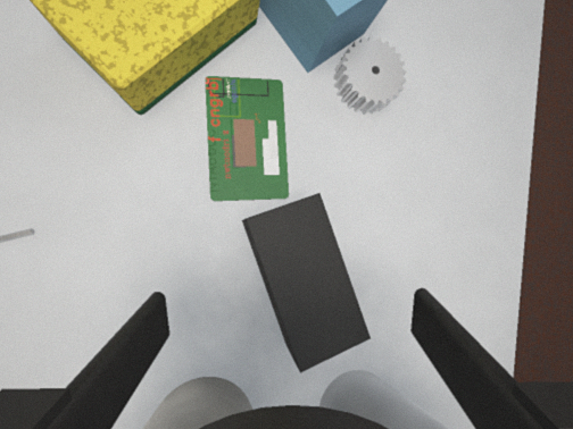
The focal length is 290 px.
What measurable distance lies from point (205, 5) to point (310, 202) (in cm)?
12.5

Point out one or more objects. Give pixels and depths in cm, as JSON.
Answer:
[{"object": "gear", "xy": [370, 75], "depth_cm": 20.0}, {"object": "block", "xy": [306, 280], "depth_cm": 16.2}, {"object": "sponge", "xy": [148, 38], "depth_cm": 15.2}, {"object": "card", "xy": [246, 139], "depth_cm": 19.8}]

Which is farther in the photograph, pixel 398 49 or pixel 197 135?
pixel 398 49

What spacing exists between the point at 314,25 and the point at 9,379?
10.73 inches

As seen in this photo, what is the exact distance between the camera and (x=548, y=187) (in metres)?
1.219

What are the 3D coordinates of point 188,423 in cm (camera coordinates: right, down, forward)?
(-4.3, 9.2, 12.6)

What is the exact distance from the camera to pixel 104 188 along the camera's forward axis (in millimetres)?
179

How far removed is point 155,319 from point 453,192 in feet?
0.750

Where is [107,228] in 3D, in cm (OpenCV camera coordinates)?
(-11.1, 0.9, 17.8)

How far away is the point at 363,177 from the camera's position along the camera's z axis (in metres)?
0.216

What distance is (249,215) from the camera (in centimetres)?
19.7

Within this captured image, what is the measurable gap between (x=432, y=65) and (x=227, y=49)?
164mm

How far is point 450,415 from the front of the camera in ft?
0.722

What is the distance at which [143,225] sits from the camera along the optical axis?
0.183 meters

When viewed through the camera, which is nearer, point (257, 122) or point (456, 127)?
point (257, 122)

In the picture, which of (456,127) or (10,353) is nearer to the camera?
(10,353)

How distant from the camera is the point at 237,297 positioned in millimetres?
192

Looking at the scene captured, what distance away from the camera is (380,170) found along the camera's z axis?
0.718ft
